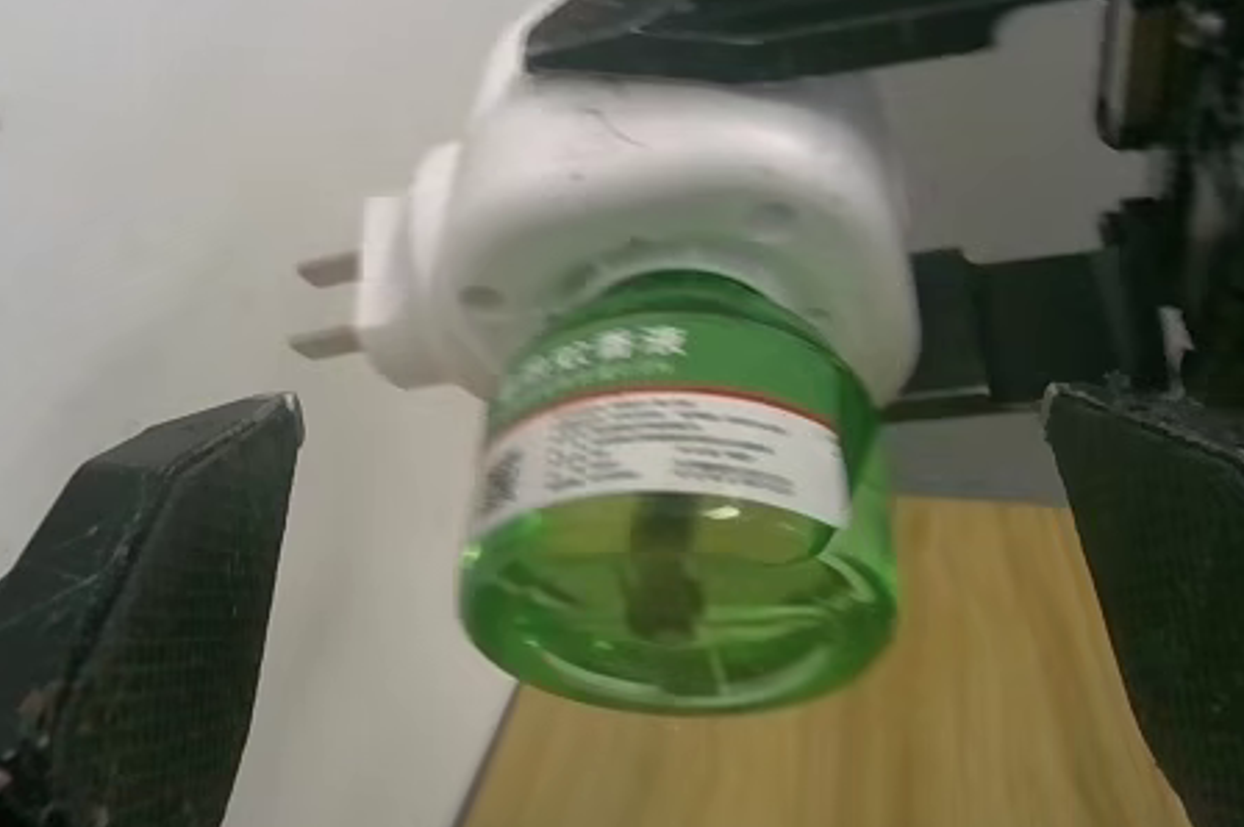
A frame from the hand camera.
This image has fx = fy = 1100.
gripper opening for the green liquid bottle (millimeters) = 39
measured depth of the green liquid bottle (millimeters) = 96
